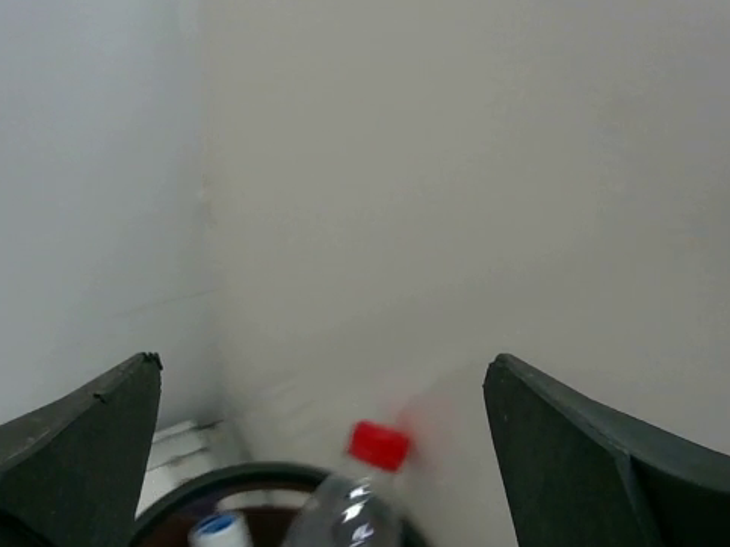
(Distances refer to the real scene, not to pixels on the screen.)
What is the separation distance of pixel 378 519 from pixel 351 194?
17.7cm

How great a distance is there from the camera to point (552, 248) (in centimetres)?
22.1

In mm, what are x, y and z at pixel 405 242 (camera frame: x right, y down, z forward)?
(20, -15, 298)

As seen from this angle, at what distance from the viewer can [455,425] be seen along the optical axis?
11.89 inches

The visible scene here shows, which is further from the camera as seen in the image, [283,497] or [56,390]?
[56,390]

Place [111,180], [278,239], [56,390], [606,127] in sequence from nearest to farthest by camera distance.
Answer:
[606,127] < [278,239] < [111,180] < [56,390]

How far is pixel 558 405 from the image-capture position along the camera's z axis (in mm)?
107

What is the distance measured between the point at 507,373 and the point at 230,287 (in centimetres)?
42.6

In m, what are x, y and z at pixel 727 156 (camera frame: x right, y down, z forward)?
(0.095, -0.031, 0.161)

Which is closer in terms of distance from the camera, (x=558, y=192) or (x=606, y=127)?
(x=606, y=127)

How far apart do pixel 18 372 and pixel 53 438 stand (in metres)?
0.497

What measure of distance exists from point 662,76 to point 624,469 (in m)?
0.128

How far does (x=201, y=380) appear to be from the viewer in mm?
647

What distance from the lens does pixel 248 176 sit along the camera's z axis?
0.434 meters

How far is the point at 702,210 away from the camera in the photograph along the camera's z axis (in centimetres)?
17.1

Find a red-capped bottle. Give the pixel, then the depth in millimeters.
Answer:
[331, 546], 301 millimeters

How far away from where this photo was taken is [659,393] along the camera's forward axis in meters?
0.198

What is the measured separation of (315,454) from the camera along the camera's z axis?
0.468 m

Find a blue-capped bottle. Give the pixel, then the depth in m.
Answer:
(224, 544), 0.334 m
